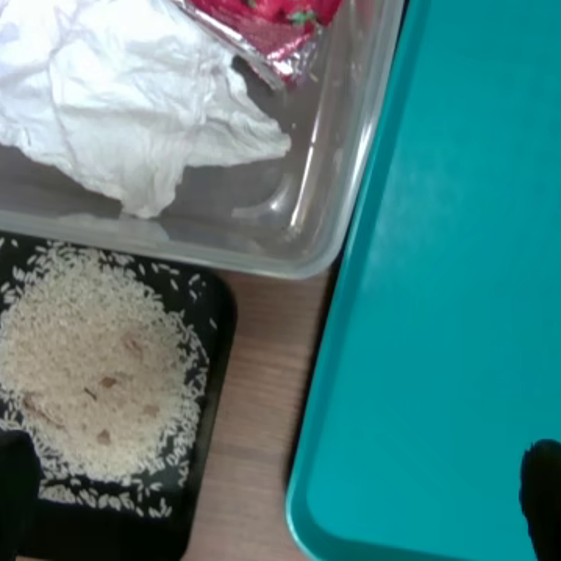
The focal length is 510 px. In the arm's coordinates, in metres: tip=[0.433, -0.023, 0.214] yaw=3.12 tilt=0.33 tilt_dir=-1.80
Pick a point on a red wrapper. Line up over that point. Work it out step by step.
Red wrapper: pixel (269, 27)
Where the gripper would land: (256, 287)
Offset right in the picture: about 0.006 m
Offset up in the picture: about 0.139 m
Picture right, in the arm's axes = (cos(yaw), sin(yaw)) = (cos(3.12), sin(3.12)) = (-1.000, 0.022)
Picture up, in the arm's axes = (-sin(yaw), cos(yaw)) = (-0.022, -1.000)
Move = offset right * picture right + offset up * picture up = 0.006 * (-1.000, 0.022) + 0.139 * (-0.022, -1.000) = (-0.009, -0.139) m
New position = tip + move = (0.433, -0.023) + (-0.009, -0.139) = (0.424, -0.162) m
Distance to move = sqrt((-0.009)^2 + (-0.139)^2) = 0.139 m
Lined up already (within 0.02 m)? 0.139 >= 0.02, so no
